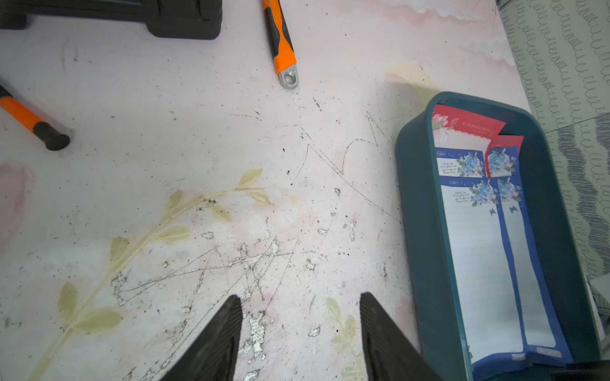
Input: how far do I still have to push forward to be even with the box at 426,231
A) 137 mm
B) 247 mm
C) 445 mm
Output: A
Input: how far do I still have to push forward to be even with the orange-handled wrench at 281,42
A) 241 mm
B) 478 mm
Output: A
Input: What horizontal-and-vertical displacement aligns the gripper with the orange-handled wrench at 281,42?
A) left by 23 mm, up by 115 mm
B) left by 23 mm, down by 115 mm
C) right by 23 mm, up by 115 mm
D) right by 23 mm, down by 115 mm
Output: A
Input: can u tell if the box at 426,231 is left or right of gripper
A) left
B) right
Output: B
